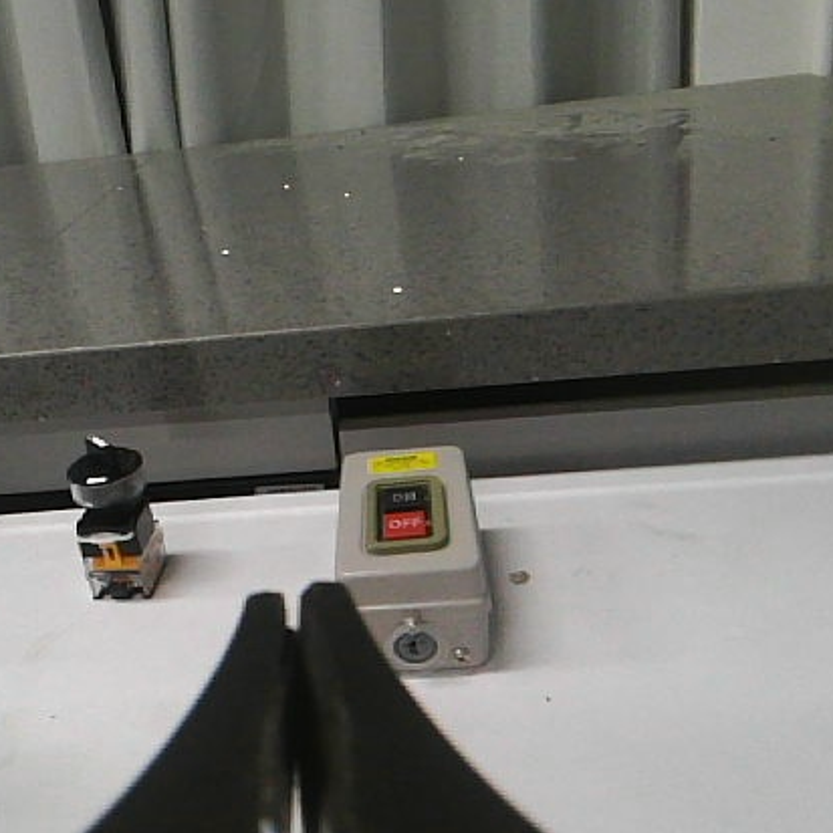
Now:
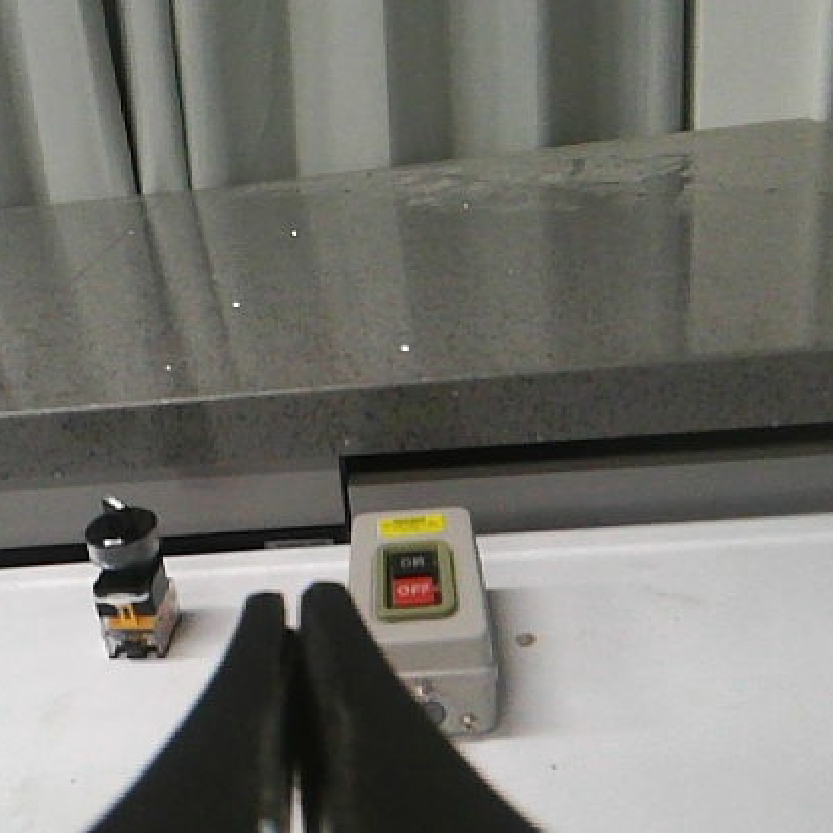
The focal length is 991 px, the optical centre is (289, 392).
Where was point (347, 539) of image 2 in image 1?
[338, 482]
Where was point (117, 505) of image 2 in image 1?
[101, 443]
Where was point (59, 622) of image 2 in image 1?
[43, 565]
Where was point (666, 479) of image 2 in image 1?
[664, 420]
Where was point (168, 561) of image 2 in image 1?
[154, 506]
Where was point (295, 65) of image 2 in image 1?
[288, 22]
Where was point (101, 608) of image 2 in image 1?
[85, 547]
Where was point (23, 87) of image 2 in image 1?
[11, 44]
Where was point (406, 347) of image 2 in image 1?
[399, 289]
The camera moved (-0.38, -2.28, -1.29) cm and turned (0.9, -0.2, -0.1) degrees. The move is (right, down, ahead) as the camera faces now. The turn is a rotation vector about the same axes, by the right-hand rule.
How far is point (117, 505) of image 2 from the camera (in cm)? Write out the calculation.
In image 1: (101, 443)
Lens distortion: small
Corrected for the turn = (101, 443) rotated by (-0.9, 0.2, 0.1) degrees = (104, 458)
Shift in y = 458 - 505 = -47 px
Pixels from centre = 458 - 392 = 66 px
Depth = (focal length * move down - pixels from centre * move ahead) / shift = (991 * (-2.28) - 66 * (-1.29)) / (-47) = (-2259.48 - (-85.14)) / (-47) = -2174.34 / (-47) = 46.3 cm
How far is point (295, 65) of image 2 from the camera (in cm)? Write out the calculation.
In image 1: (288, 22)
Lens distortion: small
Corrected for the turn = (288, 22) rotated by (-0.9, 0.2, 0.1) degrees = (292, 40)
Shift in y = 40 - 65 = -25 px
Pixels from centre = 40 - 392 = -352 px
Depth = (focal length * move down - pixels from centre * move ahead) / shift = (991 * (-2.28) - (-352) * (-1.29)) / (-25) = (-2259.48 - 454.08) / (-25) = -2713.56 / (-25) = 108.5 cm
